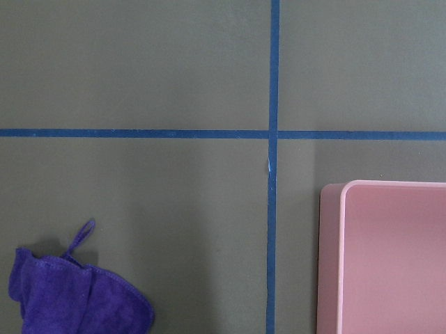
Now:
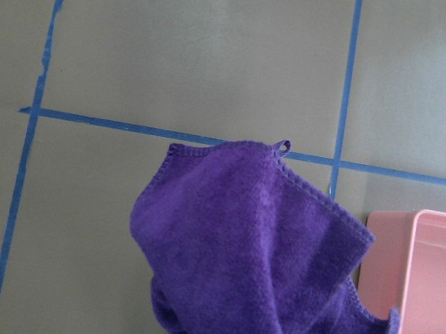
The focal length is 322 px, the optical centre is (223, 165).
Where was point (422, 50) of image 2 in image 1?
out of view
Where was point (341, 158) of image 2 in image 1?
[279, 128]
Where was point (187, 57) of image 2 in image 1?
[84, 46]
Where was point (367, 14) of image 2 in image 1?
out of view
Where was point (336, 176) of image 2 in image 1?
[274, 150]
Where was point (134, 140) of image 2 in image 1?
[45, 146]
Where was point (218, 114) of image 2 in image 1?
[127, 103]
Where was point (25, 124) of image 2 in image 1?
out of view
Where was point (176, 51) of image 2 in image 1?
[72, 43]
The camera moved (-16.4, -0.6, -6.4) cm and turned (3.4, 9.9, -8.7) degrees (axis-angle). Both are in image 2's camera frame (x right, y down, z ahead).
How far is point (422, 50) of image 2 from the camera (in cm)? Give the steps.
In image 1: out of view, so can't triangulate
Depth by eye ≈ 48.2 cm
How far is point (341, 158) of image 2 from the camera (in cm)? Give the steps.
In image 1: (279, 128)
Lens distortion: small
With the camera's turn undone = (279, 128) rotated by (-3.4, -9.9, 8.7) degrees = (226, 152)
Shift in x = 226 − 341 = -115 px
Pixels from centre = 226 − 223 = 3 px
Depth = (focal length × move right − pixels from centre × move ahead) / shift = (322 × (-16.4) − 3 × (-6.4)) / (-115) = (-5280.8 − (-19.2)) / (-115) = -5261.6 / (-115) = 45.8 cm
